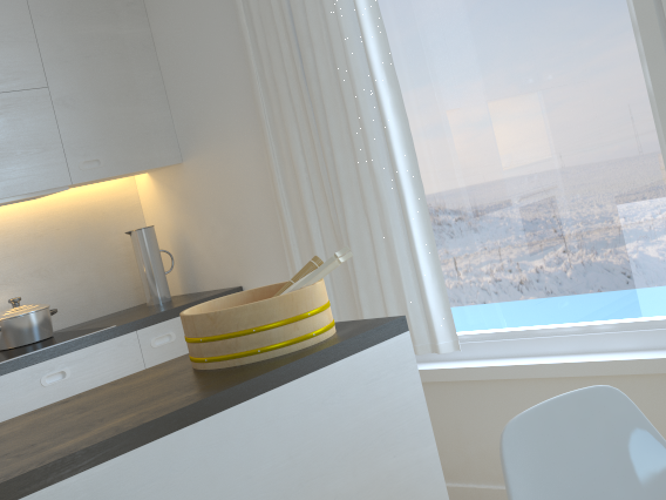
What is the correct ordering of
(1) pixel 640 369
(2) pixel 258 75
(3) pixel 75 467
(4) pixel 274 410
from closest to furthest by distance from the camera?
(3) pixel 75 467, (4) pixel 274 410, (1) pixel 640 369, (2) pixel 258 75

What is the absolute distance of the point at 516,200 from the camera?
3.67 metres

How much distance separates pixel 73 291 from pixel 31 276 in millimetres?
219

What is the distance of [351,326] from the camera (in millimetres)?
2654

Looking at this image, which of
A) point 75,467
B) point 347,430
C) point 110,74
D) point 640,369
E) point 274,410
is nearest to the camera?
point 75,467

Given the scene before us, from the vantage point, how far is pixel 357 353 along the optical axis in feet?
8.17

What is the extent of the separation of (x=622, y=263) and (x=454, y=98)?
2.76 ft

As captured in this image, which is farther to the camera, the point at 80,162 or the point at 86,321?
the point at 86,321

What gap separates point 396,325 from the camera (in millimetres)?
2605

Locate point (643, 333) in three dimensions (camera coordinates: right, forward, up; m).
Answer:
(1.01, 3.42, -0.27)

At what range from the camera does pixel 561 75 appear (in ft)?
11.3

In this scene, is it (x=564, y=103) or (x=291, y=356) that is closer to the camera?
(x=291, y=356)

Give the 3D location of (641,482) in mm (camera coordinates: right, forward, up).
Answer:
(504, 1725, -379)

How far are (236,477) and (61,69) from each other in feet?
8.63

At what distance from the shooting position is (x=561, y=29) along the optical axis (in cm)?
341

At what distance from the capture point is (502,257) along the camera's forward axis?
376 cm

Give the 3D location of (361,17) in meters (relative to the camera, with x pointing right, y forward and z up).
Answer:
(0.10, 3.75, 0.85)

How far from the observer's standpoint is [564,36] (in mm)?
3405

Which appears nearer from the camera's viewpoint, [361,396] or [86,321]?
[361,396]

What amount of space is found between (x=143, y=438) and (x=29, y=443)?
10.3 inches

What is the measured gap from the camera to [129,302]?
4888 mm

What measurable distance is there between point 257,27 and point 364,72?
57cm

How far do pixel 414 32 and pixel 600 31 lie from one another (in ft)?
2.46
